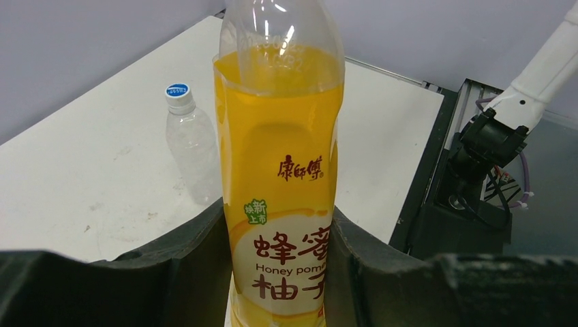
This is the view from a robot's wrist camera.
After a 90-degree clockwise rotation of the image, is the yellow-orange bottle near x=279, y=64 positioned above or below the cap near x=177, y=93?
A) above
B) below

B)

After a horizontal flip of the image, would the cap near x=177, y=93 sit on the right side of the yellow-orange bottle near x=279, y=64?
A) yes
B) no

A)

